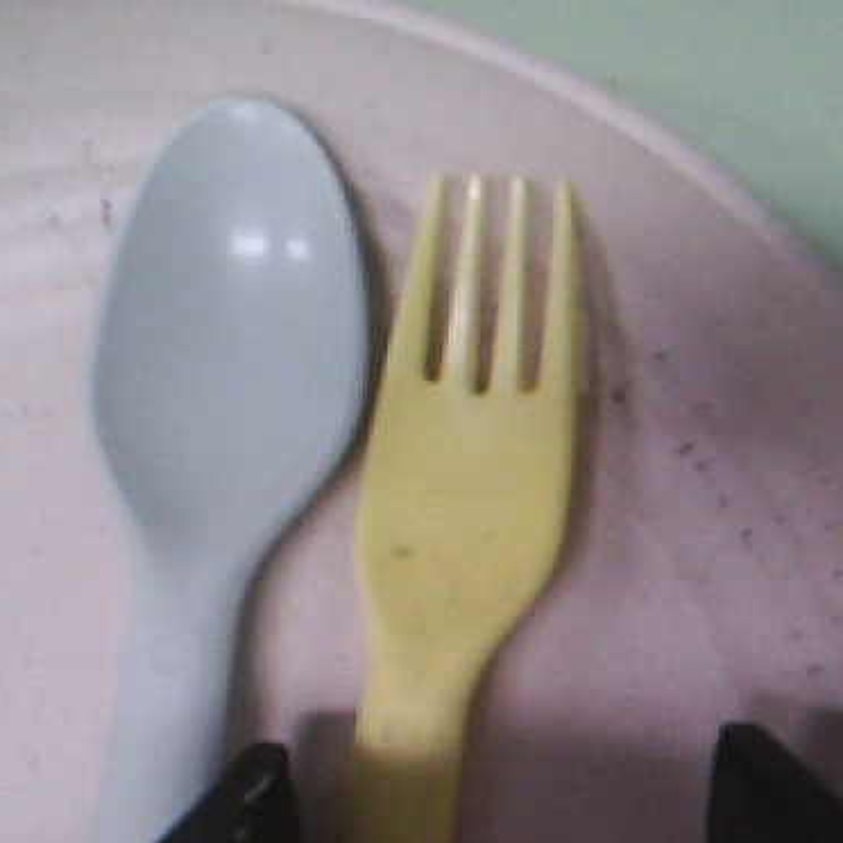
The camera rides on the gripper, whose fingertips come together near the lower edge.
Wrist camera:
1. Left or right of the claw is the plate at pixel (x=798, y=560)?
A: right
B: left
A
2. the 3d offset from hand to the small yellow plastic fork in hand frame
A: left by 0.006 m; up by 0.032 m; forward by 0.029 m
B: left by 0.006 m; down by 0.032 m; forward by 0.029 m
A
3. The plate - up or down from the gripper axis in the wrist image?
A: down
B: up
B
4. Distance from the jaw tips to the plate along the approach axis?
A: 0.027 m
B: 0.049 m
A
